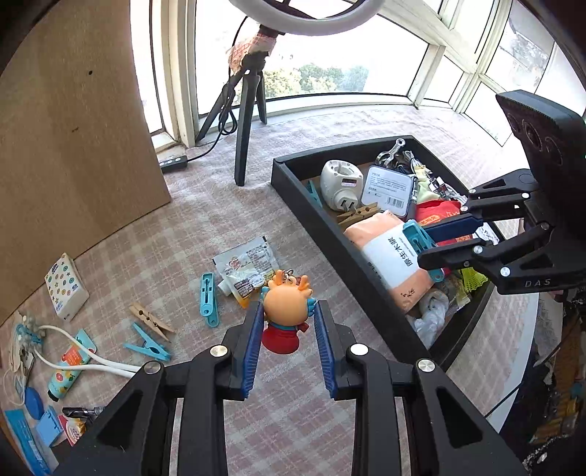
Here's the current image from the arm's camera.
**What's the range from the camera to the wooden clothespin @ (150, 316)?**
Estimated at 18.7 centimetres.

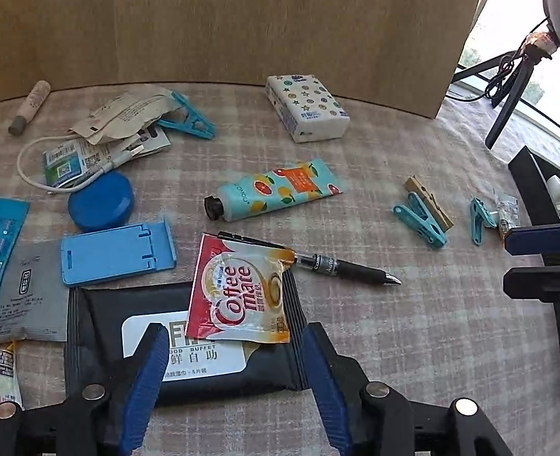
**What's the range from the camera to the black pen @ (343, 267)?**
Estimated at 21.1 centimetres.

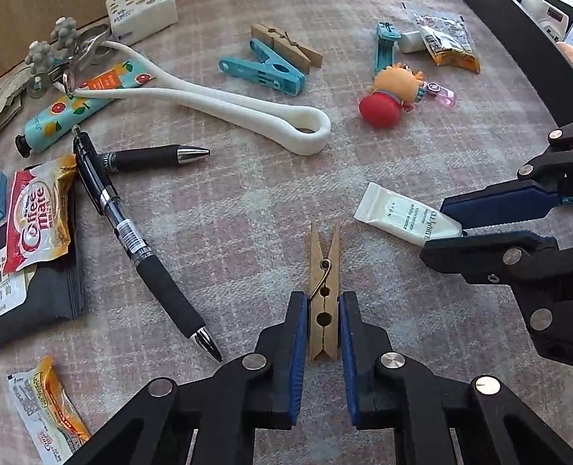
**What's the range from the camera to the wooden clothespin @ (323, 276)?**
Estimated at 12.3 centimetres.

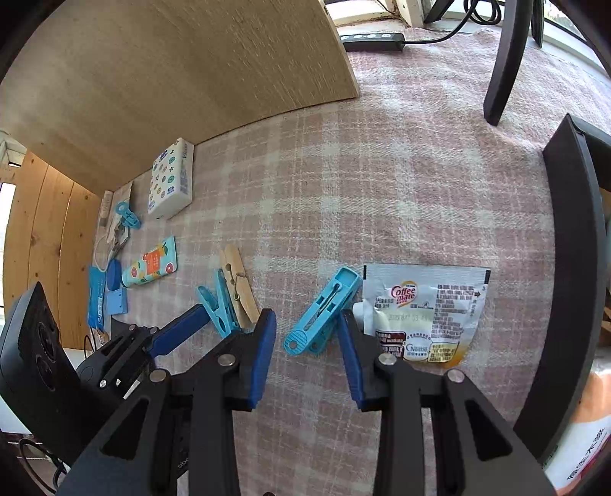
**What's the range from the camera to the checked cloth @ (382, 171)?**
Estimated at 13.3 centimetres.

